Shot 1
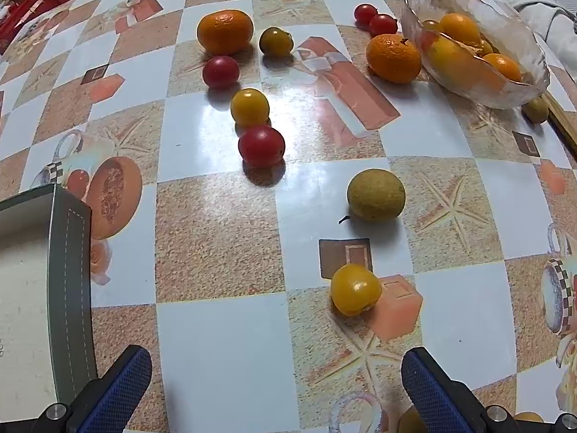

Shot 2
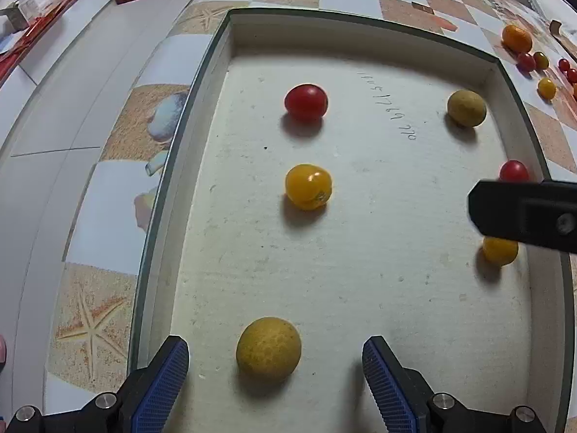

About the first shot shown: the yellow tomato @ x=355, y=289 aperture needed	0.022m
